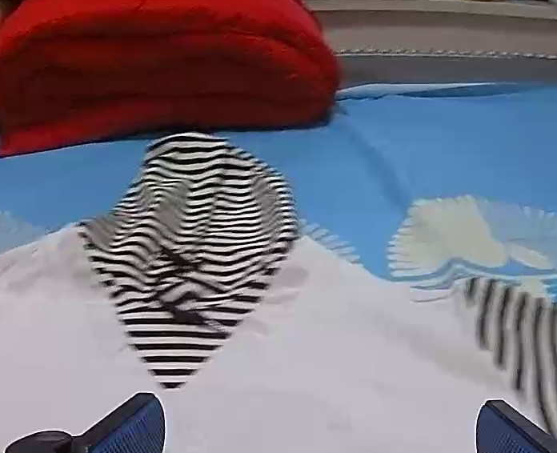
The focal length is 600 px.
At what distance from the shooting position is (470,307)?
18.18 inches

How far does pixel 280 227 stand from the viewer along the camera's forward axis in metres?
0.581

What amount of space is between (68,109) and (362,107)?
19.14 inches

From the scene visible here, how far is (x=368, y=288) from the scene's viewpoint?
1.667 ft

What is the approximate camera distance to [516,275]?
526mm

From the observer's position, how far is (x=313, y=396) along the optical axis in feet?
1.327

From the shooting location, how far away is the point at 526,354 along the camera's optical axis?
417 mm

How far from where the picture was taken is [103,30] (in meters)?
0.822

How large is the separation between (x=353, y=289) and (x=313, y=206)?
18.7cm

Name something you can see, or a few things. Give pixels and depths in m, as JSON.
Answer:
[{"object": "blue bed cover", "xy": [527, 154], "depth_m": 0.789}, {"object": "red quilt", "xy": [167, 58], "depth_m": 0.854}]

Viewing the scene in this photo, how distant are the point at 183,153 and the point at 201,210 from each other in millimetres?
115

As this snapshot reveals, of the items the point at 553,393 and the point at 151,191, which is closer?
the point at 553,393

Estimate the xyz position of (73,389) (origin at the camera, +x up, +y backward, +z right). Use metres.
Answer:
(-0.120, -0.420, -0.156)

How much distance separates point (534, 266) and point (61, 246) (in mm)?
464

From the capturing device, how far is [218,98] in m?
0.907

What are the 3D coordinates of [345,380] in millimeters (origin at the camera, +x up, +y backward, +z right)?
(-110, -417, 47)

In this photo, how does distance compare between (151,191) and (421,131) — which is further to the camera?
(421,131)

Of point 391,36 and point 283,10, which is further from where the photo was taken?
point 391,36
